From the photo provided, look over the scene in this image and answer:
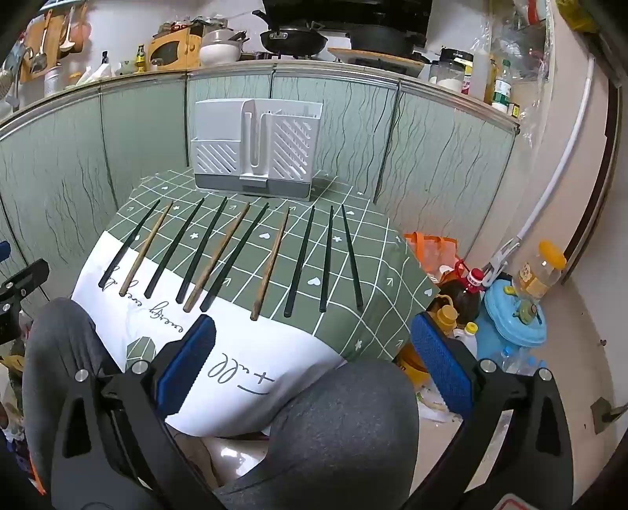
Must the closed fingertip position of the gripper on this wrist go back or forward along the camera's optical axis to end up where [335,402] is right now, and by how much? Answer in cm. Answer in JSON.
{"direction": "forward", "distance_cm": 6.5}

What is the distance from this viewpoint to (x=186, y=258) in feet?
0.973

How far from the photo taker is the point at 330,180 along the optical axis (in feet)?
1.829

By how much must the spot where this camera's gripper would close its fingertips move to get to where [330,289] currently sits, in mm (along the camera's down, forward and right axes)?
(10, 158, 22)

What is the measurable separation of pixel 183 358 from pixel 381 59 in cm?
109.6

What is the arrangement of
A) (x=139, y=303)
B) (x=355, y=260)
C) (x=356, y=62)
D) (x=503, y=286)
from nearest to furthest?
(x=139, y=303) < (x=355, y=260) < (x=503, y=286) < (x=356, y=62)

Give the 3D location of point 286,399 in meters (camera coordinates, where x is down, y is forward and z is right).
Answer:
(0.155, 0.218, -0.026)

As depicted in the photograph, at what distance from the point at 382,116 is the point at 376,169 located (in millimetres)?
193

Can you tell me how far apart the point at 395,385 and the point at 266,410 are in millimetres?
134

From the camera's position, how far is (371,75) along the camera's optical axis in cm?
61.5

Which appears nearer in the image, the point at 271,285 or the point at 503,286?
the point at 271,285

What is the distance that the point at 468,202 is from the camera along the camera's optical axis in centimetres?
72.8

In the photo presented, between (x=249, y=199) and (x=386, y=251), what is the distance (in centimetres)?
26.7

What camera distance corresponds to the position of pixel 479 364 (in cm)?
6.4

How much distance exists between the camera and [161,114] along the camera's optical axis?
758 mm

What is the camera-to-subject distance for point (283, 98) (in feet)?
2.464

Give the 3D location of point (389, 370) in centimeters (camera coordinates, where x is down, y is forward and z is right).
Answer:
(13.0, 23.0, 8.4)

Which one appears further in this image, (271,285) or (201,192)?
(201,192)

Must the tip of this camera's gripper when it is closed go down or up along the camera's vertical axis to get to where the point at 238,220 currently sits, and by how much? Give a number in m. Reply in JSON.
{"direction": "up", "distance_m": 0.085}

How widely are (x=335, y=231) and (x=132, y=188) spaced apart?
89.3cm

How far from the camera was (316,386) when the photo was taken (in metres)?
0.222

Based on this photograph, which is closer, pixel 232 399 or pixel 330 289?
pixel 232 399

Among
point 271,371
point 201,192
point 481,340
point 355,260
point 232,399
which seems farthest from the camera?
point 481,340

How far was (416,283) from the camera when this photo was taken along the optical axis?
364 millimetres

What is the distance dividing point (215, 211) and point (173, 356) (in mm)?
362

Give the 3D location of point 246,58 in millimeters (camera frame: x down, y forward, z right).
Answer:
(-911, 839, -309)

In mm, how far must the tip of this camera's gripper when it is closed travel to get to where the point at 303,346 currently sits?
115
